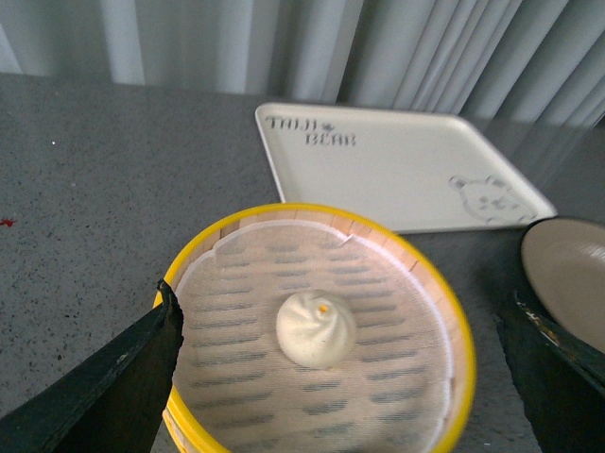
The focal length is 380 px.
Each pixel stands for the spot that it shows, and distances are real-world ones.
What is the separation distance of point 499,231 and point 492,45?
13.58 inches

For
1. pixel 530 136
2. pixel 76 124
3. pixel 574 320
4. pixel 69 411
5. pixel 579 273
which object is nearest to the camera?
pixel 69 411

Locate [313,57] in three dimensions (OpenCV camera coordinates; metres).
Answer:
(0.018, -0.272, 0.584)

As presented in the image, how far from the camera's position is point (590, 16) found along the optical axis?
615mm

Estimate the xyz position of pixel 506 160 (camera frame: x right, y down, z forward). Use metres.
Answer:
(0.325, -0.114, 0.597)

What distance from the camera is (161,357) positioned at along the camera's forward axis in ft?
0.281

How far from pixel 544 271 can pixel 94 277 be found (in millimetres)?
438

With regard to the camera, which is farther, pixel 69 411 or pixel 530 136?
pixel 530 136

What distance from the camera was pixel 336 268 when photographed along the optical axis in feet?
1.090

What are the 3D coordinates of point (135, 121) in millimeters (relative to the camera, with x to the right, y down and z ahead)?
(-219, -146, 494)

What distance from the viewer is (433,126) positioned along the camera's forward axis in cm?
67.1

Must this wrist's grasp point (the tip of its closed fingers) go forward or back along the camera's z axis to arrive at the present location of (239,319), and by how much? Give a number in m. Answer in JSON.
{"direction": "forward", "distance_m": 0.175}

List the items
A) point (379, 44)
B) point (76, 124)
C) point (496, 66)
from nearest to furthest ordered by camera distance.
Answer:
point (76, 124), point (379, 44), point (496, 66)

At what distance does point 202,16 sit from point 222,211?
0.312 m

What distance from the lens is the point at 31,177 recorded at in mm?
378

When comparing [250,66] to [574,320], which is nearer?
[574,320]

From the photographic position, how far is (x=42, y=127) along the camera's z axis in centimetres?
44.2

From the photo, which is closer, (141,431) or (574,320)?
(141,431)

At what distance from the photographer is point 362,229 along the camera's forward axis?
33.3cm

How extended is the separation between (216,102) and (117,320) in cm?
39.5

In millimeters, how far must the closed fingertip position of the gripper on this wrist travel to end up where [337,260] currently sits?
239

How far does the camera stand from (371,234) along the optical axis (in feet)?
1.089

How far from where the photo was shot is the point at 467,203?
1.667 feet

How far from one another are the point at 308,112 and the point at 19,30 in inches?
15.56

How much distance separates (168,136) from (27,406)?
1.530ft

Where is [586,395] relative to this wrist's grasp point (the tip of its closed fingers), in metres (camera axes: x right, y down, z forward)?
(0.046, 0.010, -0.030)

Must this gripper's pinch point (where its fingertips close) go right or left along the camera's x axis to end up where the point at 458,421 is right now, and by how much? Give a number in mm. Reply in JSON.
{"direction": "right", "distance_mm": 82}
